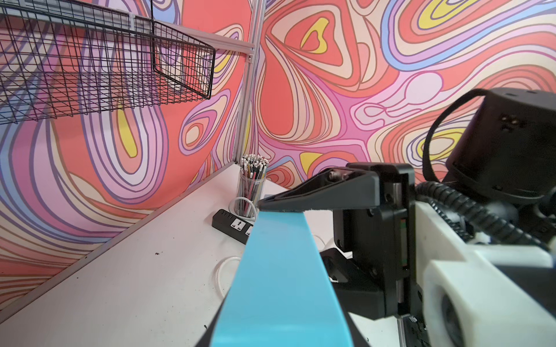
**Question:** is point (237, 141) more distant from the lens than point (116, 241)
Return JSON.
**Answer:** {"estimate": true}

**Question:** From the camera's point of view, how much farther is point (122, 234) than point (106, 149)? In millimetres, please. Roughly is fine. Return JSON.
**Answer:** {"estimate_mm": 89}

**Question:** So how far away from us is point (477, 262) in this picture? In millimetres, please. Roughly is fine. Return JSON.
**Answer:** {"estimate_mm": 76}

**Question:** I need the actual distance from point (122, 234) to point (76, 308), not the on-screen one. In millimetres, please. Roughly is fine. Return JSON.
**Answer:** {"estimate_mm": 185}

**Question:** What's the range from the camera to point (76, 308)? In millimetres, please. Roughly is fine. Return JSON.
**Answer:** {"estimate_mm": 363}

